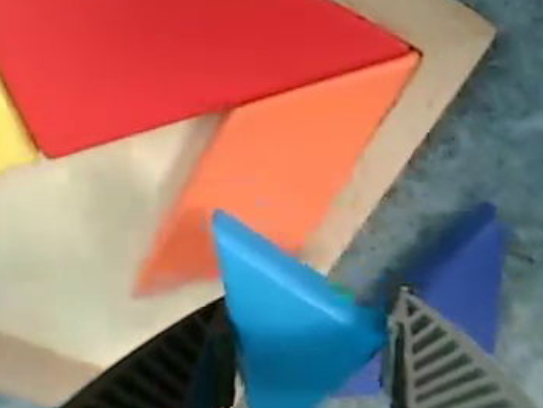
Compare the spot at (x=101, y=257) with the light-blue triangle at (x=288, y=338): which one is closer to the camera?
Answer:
The light-blue triangle at (x=288, y=338) is the nearer one.
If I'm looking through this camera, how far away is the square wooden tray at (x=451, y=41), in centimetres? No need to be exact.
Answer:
It's about 12 cm away.
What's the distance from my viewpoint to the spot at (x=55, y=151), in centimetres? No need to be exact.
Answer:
About 13 cm.
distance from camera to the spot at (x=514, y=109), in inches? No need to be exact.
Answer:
Somewhere near 5 in.
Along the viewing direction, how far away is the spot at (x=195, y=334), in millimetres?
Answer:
Depth: 117 mm.
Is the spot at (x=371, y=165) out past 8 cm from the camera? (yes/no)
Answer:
yes
